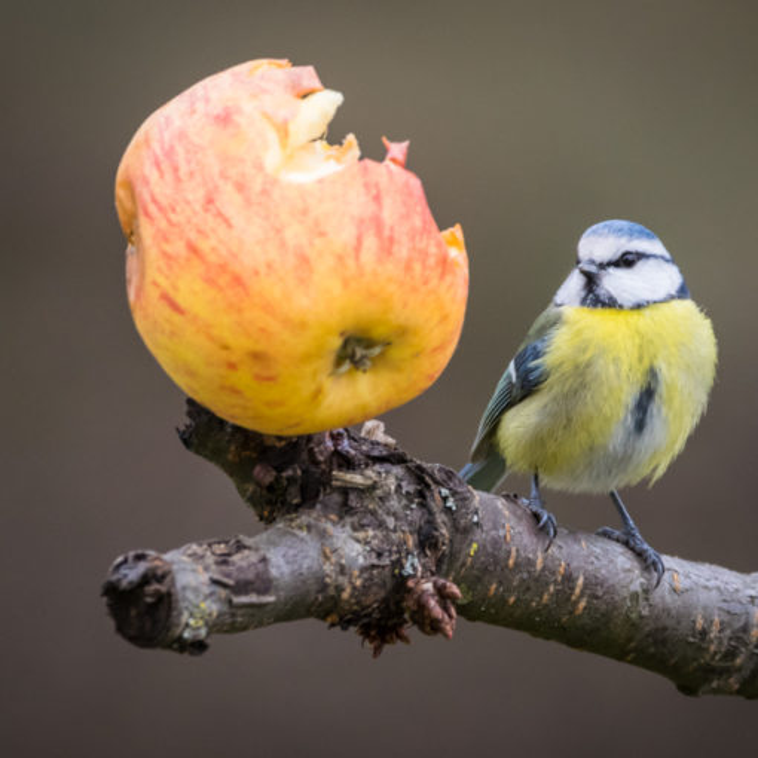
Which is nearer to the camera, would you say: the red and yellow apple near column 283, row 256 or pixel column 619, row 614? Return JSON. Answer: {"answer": "red and yellow apple near column 283, row 256"}
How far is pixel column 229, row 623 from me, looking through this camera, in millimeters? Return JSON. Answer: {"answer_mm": 299}
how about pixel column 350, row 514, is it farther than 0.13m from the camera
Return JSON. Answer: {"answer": true}
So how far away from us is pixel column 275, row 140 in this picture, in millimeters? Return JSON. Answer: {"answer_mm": 297}
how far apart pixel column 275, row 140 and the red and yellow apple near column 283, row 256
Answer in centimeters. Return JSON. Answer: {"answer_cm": 2.6}
